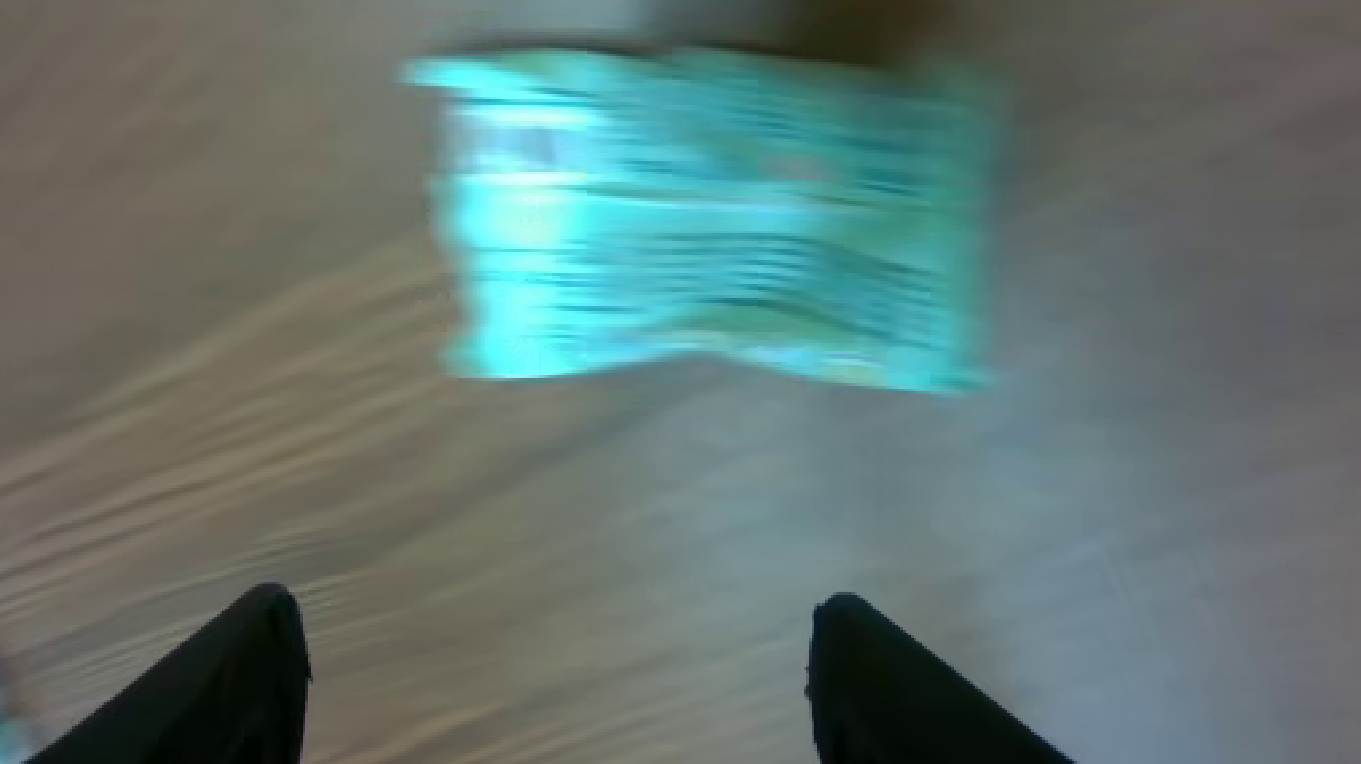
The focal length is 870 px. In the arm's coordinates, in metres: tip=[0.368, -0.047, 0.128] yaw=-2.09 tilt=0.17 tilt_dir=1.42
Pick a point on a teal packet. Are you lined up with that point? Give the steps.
Teal packet: at (703, 199)
Where the gripper would land: (660, 243)
Offset right in the image ≈ 0.008 m
Offset up in the image ≈ 0.010 m
Image right, in the arm's axes = (cos(yaw), sin(yaw)) = (cos(-2.09), sin(-2.09)) = (-0.496, -0.868)
Image up, in the arm's axes = (-sin(yaw), cos(yaw)) = (0.868, -0.496)
Move = offset right * image right + offset up * image up = 0.008 * (-0.496, -0.868) + 0.010 * (0.868, -0.496) = (0.005, -0.012) m
Target = tip + move = (0.368, -0.047) + (0.005, -0.012) = (0.373, -0.059) m
Distance to move = sqrt(0.005^2 + (-0.012)^2) = 0.013 m
Lined up (within 0.02 m)? 0.013 < 0.02, so yes
